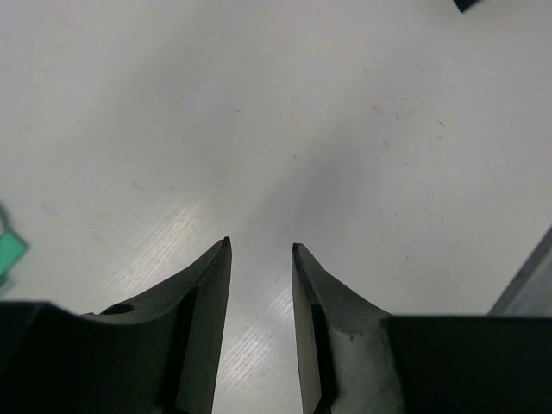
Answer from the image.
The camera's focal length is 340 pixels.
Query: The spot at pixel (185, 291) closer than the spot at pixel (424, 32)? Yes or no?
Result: yes
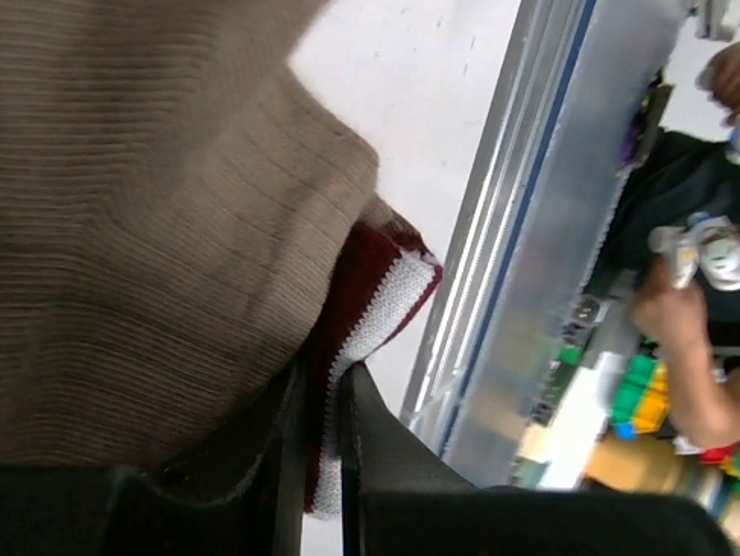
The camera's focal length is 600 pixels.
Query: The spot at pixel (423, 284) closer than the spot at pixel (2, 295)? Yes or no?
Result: no
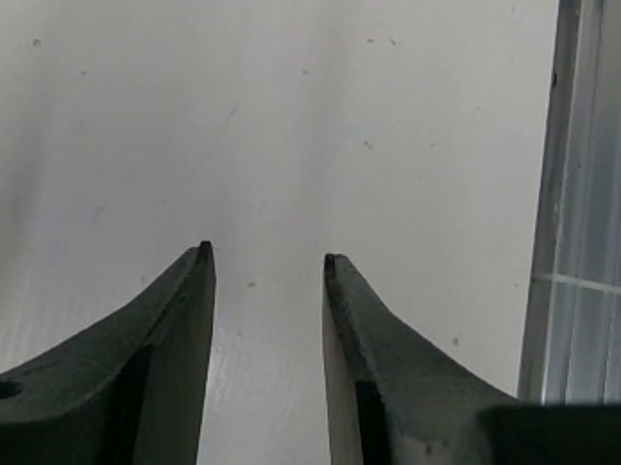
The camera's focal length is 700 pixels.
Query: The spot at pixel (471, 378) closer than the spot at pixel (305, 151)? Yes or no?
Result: yes
